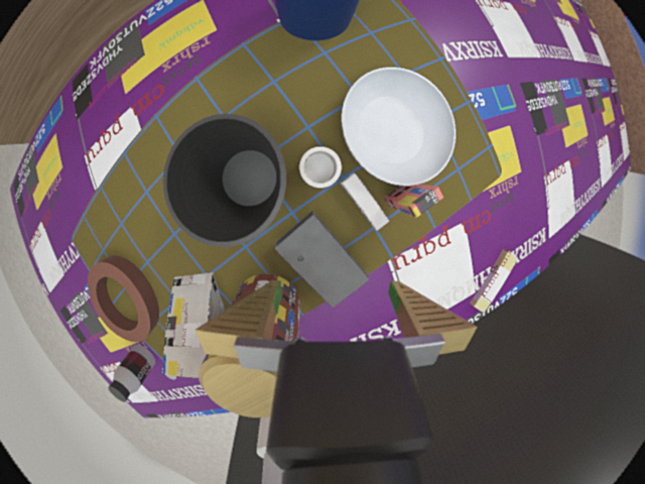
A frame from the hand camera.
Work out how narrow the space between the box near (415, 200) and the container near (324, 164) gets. 50 millimetres
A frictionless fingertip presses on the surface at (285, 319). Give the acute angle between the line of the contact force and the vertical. 90 degrees
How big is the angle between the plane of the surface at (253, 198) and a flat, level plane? 1 degree
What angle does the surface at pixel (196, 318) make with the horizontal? 53 degrees
